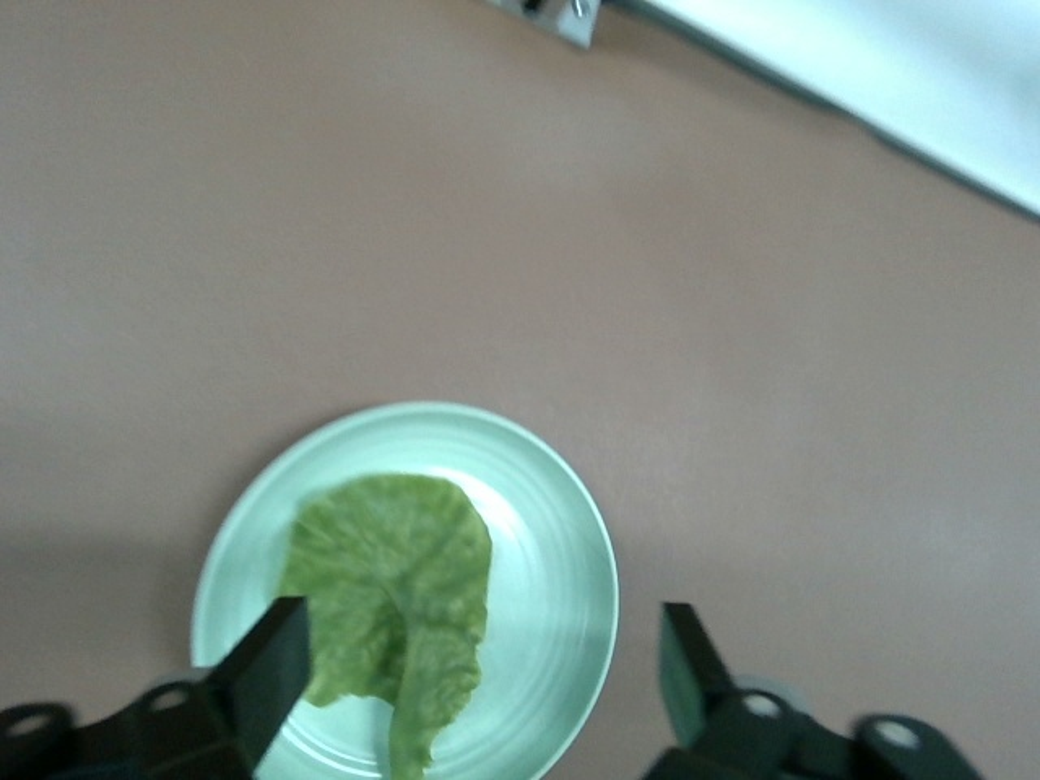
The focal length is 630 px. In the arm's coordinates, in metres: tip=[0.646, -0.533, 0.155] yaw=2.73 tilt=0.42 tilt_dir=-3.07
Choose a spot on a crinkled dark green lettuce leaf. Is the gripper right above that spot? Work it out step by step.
Crinkled dark green lettuce leaf: pixel (387, 561)
Where the gripper would land: (392, 558)
Gap right in the image ≈ -0.002 m
Gap up in the image ≈ -0.001 m
Image right, in the arm's axes = (cos(yaw), sin(yaw)) = (cos(2.73), sin(2.73)) = (-0.916, 0.400)
Image up, in the arm's axes = (-sin(yaw), cos(yaw)) = (-0.400, -0.916)
Move = gap right × image right + gap up × image up = -0.002 × (-0.916, 0.400) + (-0.001) × (-0.400, -0.916) = (0.002, 0.000) m
Target = tip + move = (0.646, -0.533) + (0.002, 0.000) = (0.648, -0.533) m
Distance to move = √(0.002² + 0.000²) = 0.002 m
Lined up (within 0.02 m)? 0.002 < 0.02, so yes
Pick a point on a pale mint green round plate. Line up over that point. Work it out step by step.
Pale mint green round plate: pixel (546, 649)
Where the gripper would land: (392, 558)
Gap right in the image ≈ 0.079 m
Gap up in the image ≈ -0.052 m
Image right, in the arm's axes = (cos(yaw), sin(yaw)) = (cos(2.73), sin(2.73)) = (-0.916, 0.400)
Image up, in the arm's axes = (-sin(yaw), cos(yaw)) = (-0.400, -0.916)
Move = gap right × image right + gap up × image up = 0.079 × (-0.916, 0.400) + (-0.052) × (-0.400, -0.916) = (-0.052, 0.079) m
Target = tip + move = (0.646, -0.533) + (-0.052, 0.079) = (0.594, -0.454) m
Distance to move = √((-0.052)² + 0.079²) = 0.095 m
Lined up already (within 0.02 m)? 0.095 ≥ 0.02, so no
